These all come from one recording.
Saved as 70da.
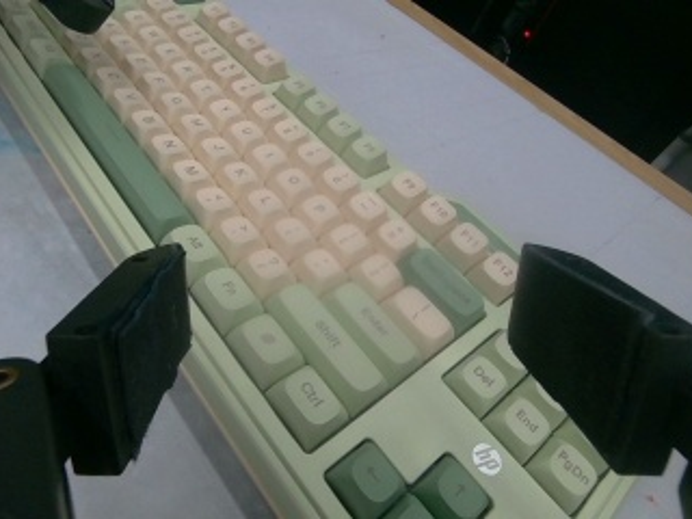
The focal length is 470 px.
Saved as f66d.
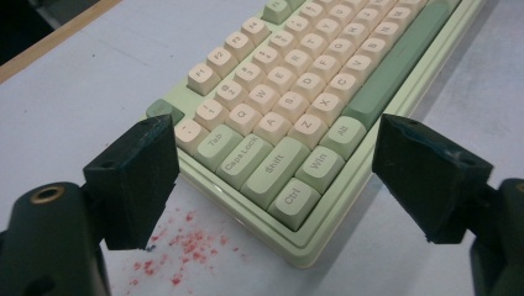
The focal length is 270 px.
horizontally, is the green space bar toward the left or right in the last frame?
right
